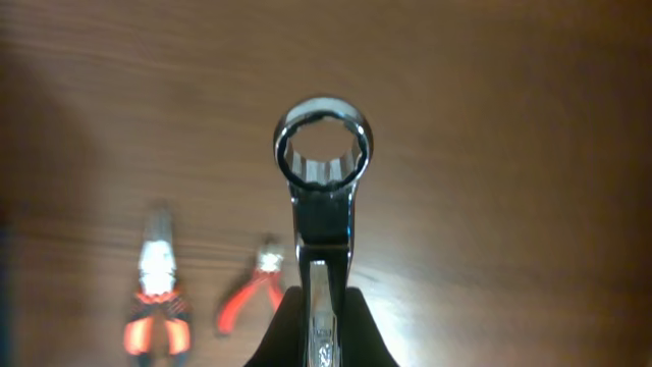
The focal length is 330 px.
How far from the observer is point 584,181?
0.351m

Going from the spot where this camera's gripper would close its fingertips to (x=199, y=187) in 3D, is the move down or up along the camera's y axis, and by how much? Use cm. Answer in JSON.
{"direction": "up", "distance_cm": 3.0}

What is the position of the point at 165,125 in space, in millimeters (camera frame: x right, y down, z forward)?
(-137, -49, 287)

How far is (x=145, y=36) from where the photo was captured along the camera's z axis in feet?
0.889

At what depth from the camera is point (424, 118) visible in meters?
0.315

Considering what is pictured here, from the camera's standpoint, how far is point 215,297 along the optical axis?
12.70 inches

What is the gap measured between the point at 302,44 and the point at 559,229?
33.5 cm

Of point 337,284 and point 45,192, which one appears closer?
point 337,284

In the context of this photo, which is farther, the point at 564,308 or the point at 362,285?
the point at 564,308

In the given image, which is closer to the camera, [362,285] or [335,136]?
[335,136]

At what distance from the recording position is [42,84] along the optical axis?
268mm

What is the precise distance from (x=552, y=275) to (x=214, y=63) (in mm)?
418

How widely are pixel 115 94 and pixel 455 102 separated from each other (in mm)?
305

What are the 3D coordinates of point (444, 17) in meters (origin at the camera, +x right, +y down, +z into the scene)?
(0.111, -0.150, 0.299)

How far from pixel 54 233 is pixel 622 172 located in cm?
57.2

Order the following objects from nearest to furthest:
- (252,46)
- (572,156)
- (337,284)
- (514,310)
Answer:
(337,284) < (252,46) < (572,156) < (514,310)

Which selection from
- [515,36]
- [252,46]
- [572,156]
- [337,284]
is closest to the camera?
[337,284]

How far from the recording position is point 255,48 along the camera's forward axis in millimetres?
284

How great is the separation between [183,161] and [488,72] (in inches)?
11.65

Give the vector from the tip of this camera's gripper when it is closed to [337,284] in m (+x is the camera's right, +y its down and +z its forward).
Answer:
(0.004, -0.009, -0.012)

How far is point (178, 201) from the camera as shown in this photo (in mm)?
300

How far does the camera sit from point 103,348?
0.319m

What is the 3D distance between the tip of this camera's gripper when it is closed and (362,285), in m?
0.259

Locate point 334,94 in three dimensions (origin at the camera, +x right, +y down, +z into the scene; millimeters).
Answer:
(11, -80, 300)

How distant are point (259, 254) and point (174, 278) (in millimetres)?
82

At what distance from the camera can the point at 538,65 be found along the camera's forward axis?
319 millimetres

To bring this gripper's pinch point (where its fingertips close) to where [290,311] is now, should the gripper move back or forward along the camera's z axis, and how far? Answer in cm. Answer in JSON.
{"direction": "back", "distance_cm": 1.9}
